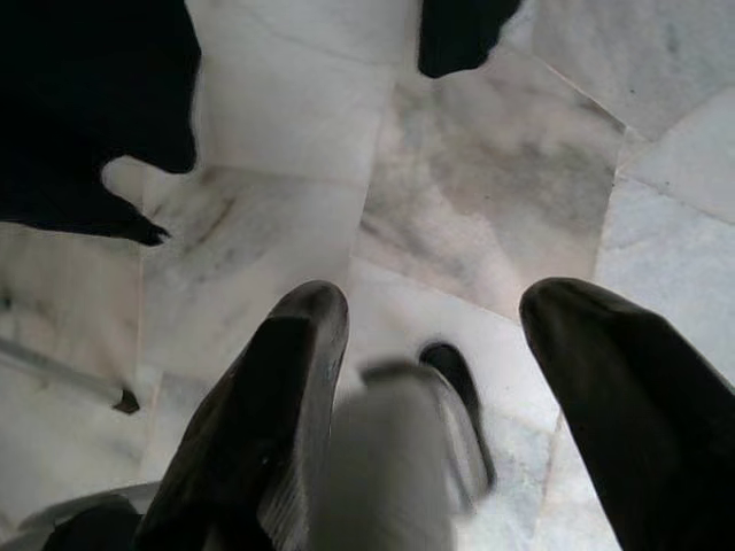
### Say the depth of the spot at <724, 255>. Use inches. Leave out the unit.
22.2

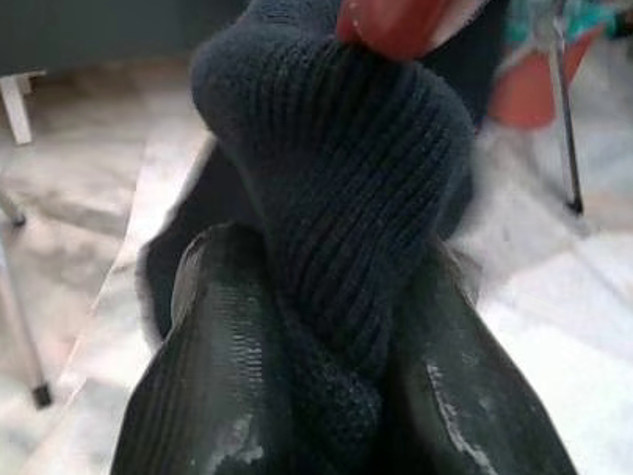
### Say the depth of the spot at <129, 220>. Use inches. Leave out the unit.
48.6

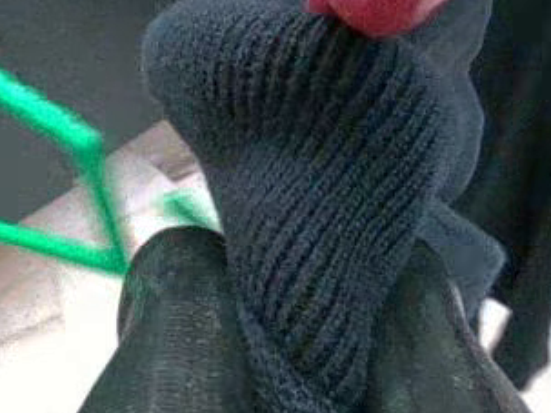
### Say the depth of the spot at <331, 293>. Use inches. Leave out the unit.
2.7

